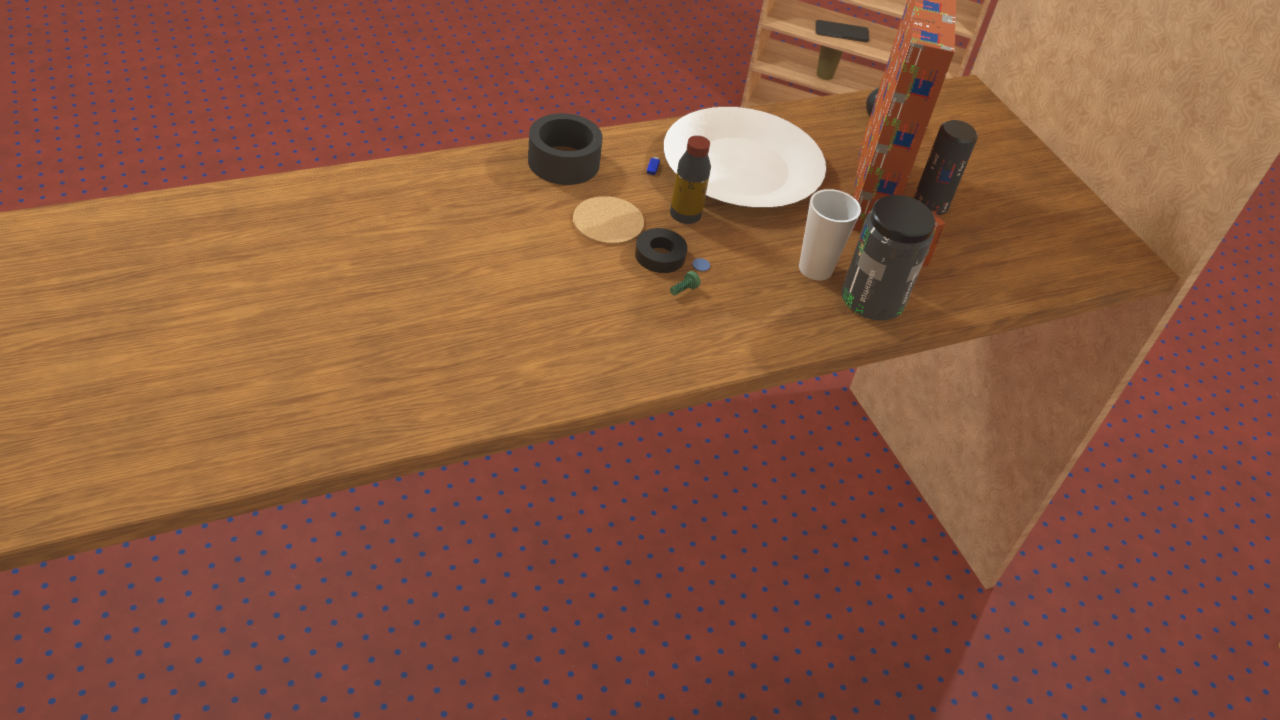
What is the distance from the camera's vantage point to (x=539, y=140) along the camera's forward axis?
1533 mm

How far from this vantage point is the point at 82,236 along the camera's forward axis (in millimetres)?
1370

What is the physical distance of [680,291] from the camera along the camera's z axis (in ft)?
4.633

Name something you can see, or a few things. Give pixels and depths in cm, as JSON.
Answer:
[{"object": "bolt", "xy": [686, 283], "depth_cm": 141.7}, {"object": "box", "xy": [905, 101], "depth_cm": 139.7}]

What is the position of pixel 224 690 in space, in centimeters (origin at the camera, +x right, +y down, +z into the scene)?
(-69.3, 55.1, 184.4)

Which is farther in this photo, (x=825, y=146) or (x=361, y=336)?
(x=825, y=146)

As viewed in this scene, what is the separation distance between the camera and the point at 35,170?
266.4 centimetres

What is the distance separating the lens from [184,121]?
2.859 m

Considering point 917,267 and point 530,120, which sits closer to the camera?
point 917,267

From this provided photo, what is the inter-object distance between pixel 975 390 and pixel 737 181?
742 mm

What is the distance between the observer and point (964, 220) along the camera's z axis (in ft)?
5.252

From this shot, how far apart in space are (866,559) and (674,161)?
0.981 m

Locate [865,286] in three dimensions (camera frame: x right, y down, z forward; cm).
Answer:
(28.5, -9.3, 139.6)

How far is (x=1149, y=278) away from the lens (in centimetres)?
155.9

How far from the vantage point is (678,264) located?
57.02 inches

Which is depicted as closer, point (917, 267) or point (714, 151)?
point (917, 267)

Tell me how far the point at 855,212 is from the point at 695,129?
0.340 meters

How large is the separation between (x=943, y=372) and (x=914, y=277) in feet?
2.634
